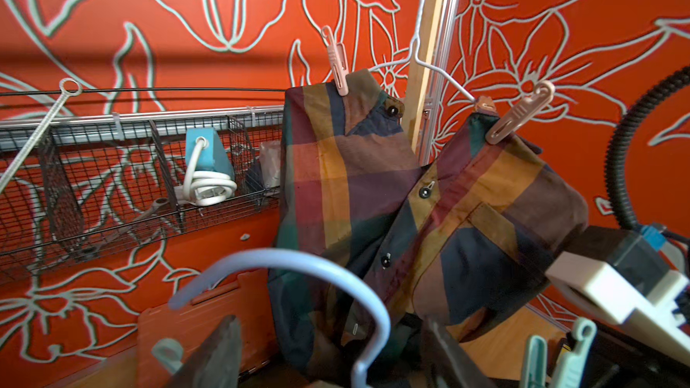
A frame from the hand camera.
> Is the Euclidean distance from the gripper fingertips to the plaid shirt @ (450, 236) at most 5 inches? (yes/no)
No
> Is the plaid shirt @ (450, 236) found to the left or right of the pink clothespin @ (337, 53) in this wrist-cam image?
right
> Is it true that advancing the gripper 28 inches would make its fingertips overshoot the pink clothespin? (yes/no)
Yes
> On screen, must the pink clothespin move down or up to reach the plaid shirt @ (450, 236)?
down
